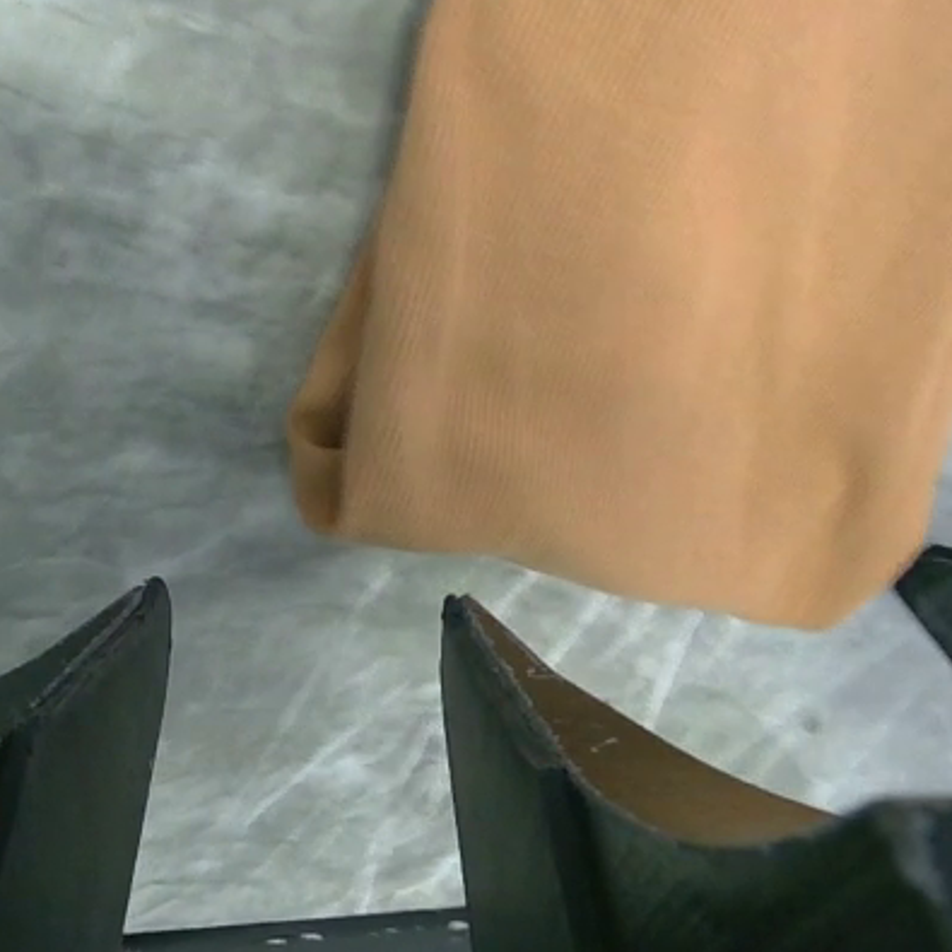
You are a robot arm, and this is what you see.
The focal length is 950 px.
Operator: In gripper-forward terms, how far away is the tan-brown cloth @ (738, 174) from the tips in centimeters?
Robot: 7.8
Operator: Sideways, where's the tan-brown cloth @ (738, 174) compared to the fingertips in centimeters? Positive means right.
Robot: +7.9
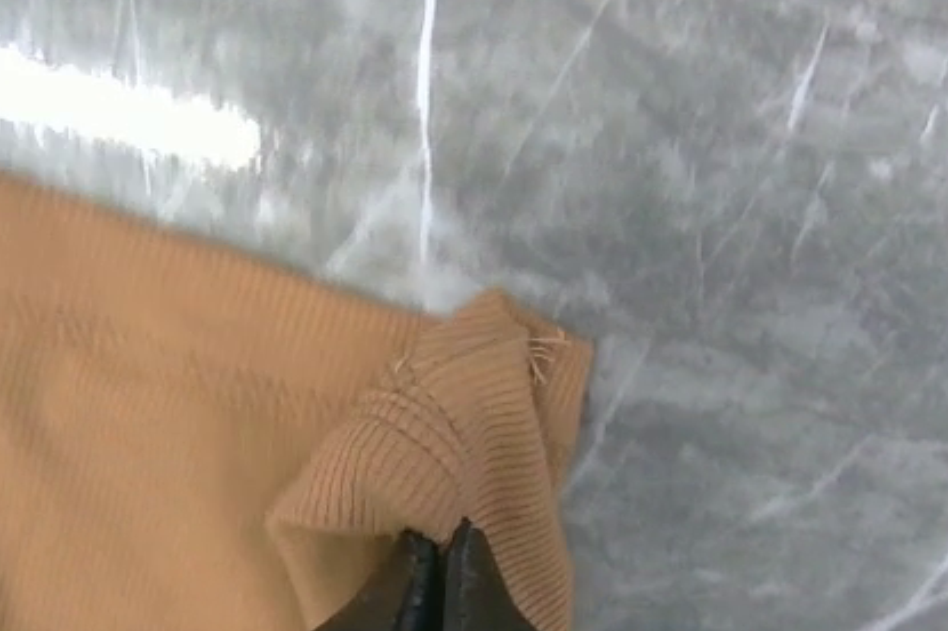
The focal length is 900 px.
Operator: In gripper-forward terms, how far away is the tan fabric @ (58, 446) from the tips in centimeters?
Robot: 1.5
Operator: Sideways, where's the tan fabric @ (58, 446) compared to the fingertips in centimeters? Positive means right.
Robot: -6.6
